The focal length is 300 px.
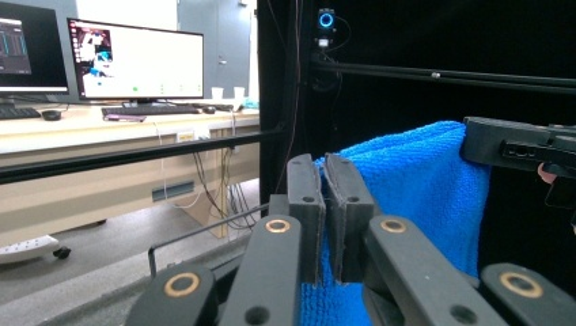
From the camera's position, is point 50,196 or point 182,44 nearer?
point 50,196

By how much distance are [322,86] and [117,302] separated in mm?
1315

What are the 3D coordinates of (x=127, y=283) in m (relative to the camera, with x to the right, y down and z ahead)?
(-0.742, 0.552, 1.346)

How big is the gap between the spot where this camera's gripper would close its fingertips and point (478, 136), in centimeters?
11.8

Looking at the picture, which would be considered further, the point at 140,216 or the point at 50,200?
the point at 140,216

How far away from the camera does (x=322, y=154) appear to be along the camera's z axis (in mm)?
1504

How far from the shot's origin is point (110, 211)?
1277mm

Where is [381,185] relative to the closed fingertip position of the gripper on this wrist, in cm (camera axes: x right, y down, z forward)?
(3.4, 0.3, 2.5)

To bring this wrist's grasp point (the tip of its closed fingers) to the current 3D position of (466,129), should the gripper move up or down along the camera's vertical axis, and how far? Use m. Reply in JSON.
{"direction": "up", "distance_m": 0.028}

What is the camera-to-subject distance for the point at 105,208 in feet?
4.133

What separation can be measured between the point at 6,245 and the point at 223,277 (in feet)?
4.729

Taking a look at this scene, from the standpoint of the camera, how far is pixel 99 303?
4.027ft

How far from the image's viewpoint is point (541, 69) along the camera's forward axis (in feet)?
2.785

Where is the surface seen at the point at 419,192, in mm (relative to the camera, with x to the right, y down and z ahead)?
(75, 17, 168)

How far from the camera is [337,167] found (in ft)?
0.337

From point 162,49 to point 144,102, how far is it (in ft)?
0.966

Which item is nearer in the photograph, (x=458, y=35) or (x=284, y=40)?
(x=458, y=35)

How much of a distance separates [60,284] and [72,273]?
7.4cm

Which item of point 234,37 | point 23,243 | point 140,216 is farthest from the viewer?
point 234,37

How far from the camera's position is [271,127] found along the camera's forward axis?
1419mm

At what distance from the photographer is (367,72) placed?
118.9 cm

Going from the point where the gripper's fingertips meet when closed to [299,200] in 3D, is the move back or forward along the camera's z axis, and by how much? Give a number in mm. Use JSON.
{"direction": "back", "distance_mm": 31}

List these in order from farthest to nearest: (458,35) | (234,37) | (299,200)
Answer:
(234,37) > (458,35) > (299,200)

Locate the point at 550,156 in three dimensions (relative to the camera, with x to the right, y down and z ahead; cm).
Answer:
(14.4, -0.3, 16.0)

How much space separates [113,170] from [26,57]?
602 millimetres

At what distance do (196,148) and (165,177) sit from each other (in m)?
0.404

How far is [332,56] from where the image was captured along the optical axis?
4.389ft
